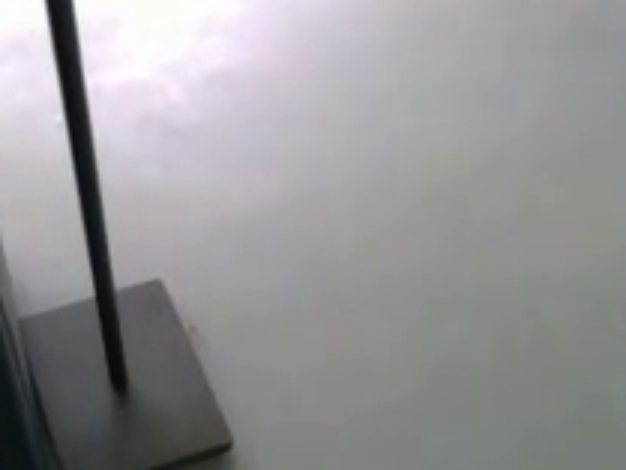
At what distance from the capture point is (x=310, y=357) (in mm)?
1313

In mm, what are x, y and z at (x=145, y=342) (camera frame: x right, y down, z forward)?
(-220, 143, 1274)

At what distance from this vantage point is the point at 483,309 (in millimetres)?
1390

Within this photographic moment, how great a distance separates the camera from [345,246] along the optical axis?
1.437 m

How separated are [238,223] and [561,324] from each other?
18.46 inches

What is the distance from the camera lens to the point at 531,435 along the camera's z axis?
4.171ft

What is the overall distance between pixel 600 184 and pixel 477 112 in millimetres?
219

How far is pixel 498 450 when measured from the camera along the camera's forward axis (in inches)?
49.38

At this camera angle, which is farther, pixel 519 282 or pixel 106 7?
pixel 106 7

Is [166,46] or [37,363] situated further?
[166,46]

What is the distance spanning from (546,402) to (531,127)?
19.63 inches

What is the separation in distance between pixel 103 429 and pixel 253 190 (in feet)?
1.510

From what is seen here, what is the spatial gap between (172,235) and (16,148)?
1.012 feet

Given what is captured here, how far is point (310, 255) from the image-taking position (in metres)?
1.422

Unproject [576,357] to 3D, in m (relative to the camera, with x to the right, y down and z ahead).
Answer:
(0.344, 0.167, 1.353)

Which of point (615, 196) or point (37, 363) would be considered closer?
point (37, 363)

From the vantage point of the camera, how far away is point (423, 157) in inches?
61.47

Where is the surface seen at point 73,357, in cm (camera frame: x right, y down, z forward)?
(-31.1, 16.0, 124.7)

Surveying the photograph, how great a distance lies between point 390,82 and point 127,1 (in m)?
0.476

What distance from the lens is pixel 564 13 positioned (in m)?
1.804

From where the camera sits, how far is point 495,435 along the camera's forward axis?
1267mm
